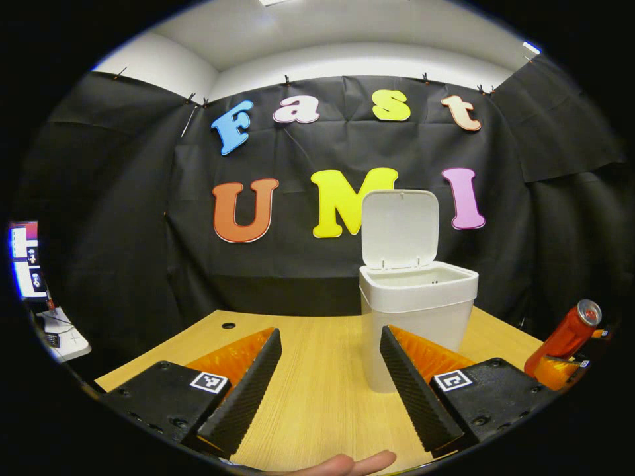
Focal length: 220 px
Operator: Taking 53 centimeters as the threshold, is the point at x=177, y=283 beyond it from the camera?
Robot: yep
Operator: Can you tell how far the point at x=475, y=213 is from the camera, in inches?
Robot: 26.4
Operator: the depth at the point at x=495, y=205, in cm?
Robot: 64.3
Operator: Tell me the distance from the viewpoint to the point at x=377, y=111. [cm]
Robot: 77.7
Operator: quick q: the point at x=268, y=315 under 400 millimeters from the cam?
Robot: nope
